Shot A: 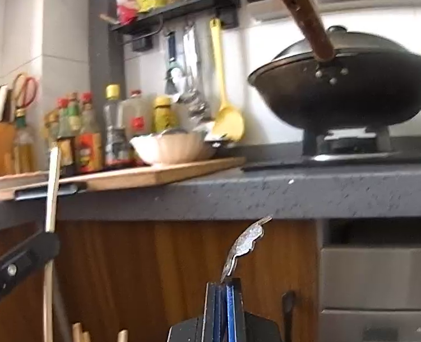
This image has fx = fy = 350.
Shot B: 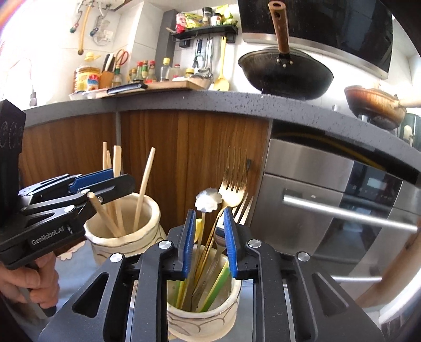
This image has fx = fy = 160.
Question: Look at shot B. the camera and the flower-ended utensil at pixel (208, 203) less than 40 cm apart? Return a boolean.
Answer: true

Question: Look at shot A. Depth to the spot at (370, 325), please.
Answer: 34.1 cm

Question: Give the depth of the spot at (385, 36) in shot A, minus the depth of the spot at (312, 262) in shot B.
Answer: 73.6 cm

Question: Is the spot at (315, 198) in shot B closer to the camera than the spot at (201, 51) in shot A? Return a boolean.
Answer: true

